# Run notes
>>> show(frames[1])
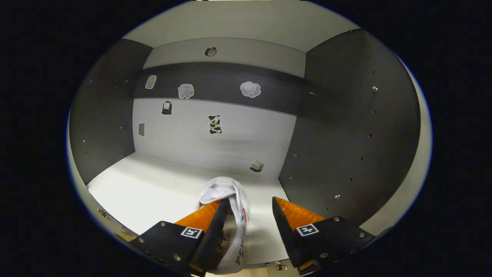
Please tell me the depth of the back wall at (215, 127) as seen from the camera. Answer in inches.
11.6 inches.

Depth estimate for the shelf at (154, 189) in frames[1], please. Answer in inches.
8.0 inches.

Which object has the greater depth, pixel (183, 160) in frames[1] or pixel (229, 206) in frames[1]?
Pixel (183, 160) in frames[1].

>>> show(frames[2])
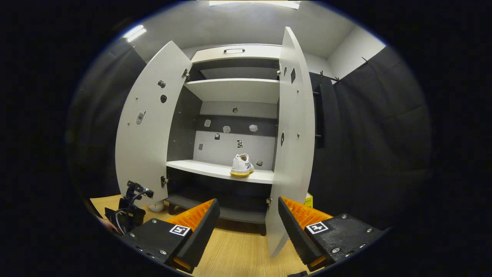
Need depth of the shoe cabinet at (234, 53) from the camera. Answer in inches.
18.9 inches.

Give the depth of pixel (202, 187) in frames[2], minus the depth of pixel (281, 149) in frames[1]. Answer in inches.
14.4 inches.

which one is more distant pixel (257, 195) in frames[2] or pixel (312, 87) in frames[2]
Pixel (312, 87) in frames[2].

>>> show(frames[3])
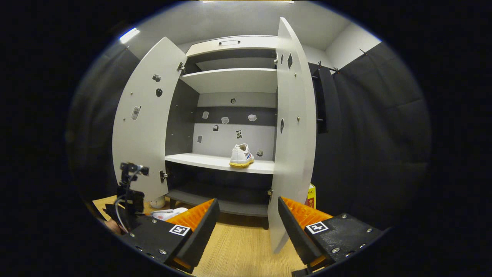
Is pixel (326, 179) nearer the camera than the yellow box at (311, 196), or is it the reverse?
The yellow box at (311, 196).

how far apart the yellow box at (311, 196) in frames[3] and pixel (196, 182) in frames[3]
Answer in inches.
24.1 inches.

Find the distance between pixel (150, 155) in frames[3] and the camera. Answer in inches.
15.0 inches.

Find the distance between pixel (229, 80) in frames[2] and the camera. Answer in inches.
19.5 inches.

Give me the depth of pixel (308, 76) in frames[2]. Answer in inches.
7.2 inches.

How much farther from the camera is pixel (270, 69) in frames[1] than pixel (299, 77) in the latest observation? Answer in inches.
2.9 inches.

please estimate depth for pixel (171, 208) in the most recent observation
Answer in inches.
17.6 inches.

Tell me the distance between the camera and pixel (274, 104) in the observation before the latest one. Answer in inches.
29.0 inches.

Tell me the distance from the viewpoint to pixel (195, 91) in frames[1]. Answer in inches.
10.2 inches.

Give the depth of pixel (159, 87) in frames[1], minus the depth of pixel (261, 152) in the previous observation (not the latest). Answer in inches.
-18.8 inches.

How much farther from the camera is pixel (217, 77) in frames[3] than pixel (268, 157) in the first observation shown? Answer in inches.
7.5 inches.

